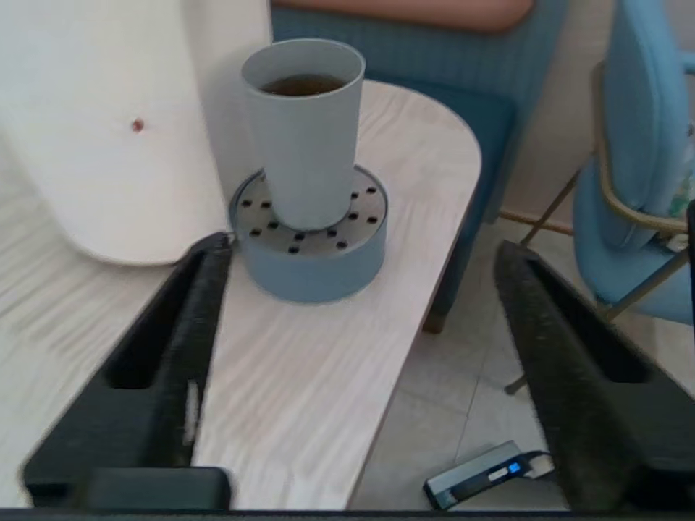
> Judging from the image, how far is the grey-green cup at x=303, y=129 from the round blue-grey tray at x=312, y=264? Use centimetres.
9.7 cm
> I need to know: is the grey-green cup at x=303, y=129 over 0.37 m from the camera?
No
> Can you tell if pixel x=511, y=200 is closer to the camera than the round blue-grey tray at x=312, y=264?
No
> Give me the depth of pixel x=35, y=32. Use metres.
0.238 m
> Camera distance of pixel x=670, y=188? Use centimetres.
67.6 cm
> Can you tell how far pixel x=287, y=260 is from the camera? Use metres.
0.332 m
